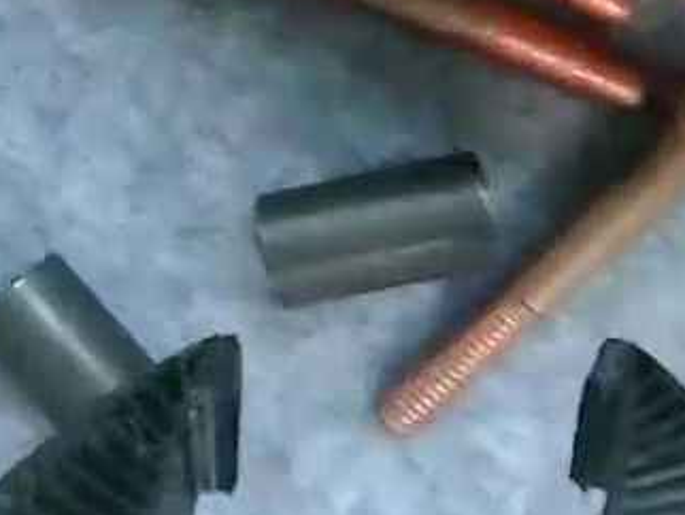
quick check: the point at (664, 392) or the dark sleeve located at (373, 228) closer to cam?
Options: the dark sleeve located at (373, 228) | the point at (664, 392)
the point at (664, 392)
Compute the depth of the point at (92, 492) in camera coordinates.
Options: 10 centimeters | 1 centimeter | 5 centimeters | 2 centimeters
10 centimeters
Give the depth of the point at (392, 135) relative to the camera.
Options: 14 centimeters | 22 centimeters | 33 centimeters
14 centimeters
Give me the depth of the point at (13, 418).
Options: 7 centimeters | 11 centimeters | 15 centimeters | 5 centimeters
15 centimeters
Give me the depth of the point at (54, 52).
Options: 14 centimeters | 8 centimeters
14 centimeters
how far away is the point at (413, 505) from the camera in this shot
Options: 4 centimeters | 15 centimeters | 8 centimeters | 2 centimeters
15 centimeters
